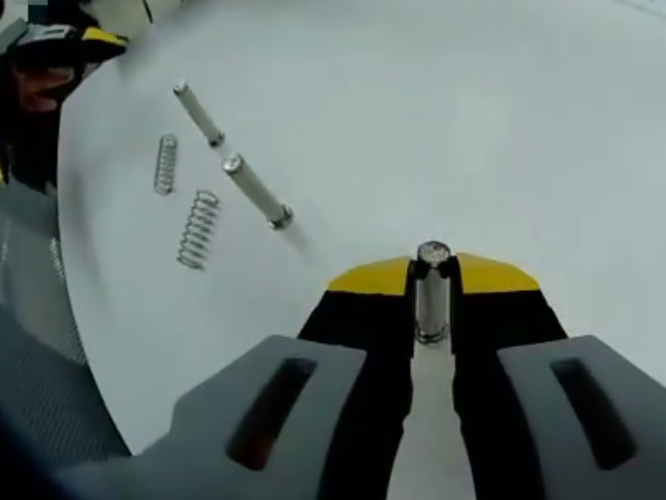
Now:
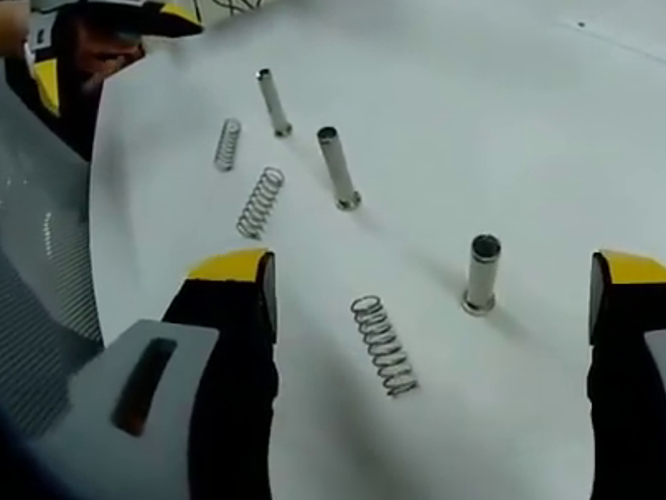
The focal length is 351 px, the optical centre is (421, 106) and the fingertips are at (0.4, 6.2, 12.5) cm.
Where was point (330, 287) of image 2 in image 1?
[267, 315]
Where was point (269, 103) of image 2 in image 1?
[195, 117]
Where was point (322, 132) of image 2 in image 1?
[232, 162]
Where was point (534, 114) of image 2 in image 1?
[489, 86]
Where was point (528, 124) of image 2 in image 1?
[481, 99]
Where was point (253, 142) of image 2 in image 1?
[188, 158]
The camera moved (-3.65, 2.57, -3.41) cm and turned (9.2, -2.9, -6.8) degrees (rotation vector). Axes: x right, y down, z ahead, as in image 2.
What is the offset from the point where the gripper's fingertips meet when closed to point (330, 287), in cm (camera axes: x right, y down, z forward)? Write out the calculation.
In image 1: (267, 315)
Lens distortion: too large to triangulate
Depth by eye ≈ 16.6 cm
Right of the camera ≈ -4.9 cm
Down from the camera ≈ 9.7 cm
From the fingertips = (right, down, depth) − fingertips = (-4.9, 9.7, 16.6) − (0.4, 6.2, 12.5) = (-5.3, 3.5, 4.1) cm
Between the fingers? no
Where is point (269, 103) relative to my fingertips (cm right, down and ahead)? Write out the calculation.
In image 1: (195, 117)
Lens distortion: too large to triangulate
Depth by eye ≈ 25.7 cm
Right of the camera ≈ -11.9 cm
Down from the camera ≈ -0.3 cm
From the fingertips = (right, down, depth) − fingertips = (-11.9, -0.3, 25.7) − (0.4, 6.2, 12.5) = (-12.3, -6.5, 13.2) cm
Between the fingers? no
